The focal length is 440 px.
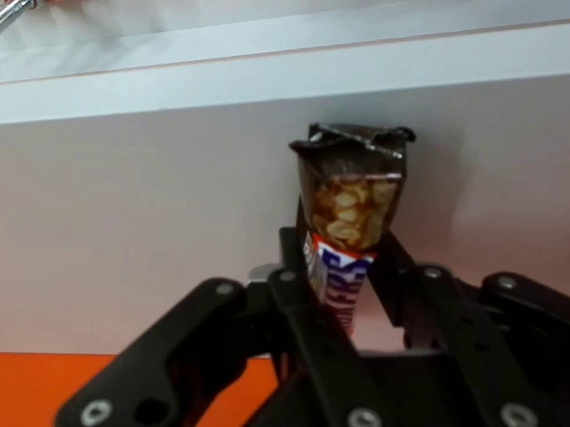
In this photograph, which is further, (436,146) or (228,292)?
(436,146)

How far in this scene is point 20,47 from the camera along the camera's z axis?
669 mm

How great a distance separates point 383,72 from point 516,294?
7.3cm

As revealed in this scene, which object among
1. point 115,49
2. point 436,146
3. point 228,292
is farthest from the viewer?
point 115,49

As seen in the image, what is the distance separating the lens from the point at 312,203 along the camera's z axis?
0.439ft

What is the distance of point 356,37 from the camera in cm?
56.0

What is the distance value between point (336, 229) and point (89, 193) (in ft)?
0.326

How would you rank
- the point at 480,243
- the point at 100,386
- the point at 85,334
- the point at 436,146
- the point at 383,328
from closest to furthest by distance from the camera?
the point at 100,386, the point at 436,146, the point at 480,243, the point at 383,328, the point at 85,334

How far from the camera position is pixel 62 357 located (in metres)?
0.298

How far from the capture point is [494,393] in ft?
0.253

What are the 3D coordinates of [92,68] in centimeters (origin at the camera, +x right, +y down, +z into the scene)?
(-27.0, -20.4, 59.6)

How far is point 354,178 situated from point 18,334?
0.872ft

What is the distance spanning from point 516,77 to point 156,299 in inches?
7.33

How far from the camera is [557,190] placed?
156 mm

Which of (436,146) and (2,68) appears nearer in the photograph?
(436,146)

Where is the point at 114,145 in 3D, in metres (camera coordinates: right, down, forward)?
(-0.060, -0.024, 0.149)

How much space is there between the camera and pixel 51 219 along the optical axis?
182mm

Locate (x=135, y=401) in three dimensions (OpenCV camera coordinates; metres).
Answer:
(-0.029, 0.036, 0.081)

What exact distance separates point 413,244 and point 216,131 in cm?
9.3

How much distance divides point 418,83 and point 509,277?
2.37 inches

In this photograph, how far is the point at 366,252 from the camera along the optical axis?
14.2cm

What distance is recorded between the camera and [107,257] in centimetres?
20.0
